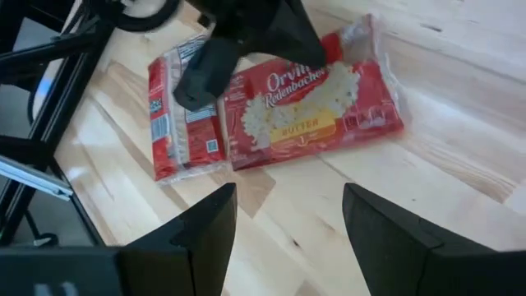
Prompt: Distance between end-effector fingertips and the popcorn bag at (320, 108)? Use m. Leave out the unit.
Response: 0.135

